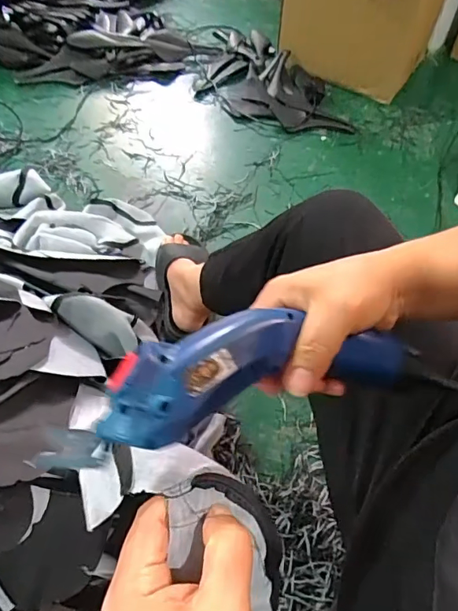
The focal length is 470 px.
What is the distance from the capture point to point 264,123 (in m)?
1.24

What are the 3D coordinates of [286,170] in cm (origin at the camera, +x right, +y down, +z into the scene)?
(13.9, -32.9, 115.5)

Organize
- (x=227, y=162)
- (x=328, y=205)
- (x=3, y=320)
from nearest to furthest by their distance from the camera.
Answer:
(x=328, y=205)
(x=3, y=320)
(x=227, y=162)

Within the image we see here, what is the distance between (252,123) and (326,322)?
1080 mm

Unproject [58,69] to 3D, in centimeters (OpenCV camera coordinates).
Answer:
(-47.0, -65.1, 130.9)

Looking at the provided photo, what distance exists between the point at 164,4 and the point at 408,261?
160.9 cm

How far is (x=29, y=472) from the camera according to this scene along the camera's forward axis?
0.49m

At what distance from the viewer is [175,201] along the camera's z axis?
108.5 centimetres

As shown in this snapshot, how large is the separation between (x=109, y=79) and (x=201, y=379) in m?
1.31

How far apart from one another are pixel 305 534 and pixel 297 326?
0.52 metres

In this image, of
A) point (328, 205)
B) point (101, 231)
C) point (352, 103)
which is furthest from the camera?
point (352, 103)

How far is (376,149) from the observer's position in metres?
1.23

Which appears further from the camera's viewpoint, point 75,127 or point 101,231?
point 75,127

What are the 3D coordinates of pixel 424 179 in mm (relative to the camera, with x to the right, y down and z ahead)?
(473, -304, 1147)

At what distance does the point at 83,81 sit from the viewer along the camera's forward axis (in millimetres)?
1313

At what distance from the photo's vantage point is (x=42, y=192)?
1.00 metres

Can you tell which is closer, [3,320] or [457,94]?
[3,320]

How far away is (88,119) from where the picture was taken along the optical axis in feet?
4.06

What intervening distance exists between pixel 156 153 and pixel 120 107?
0.21 metres

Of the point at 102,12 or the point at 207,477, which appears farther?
the point at 102,12

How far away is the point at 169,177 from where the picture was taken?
1129 mm

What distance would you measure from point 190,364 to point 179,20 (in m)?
1.56

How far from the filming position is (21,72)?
1.31 meters
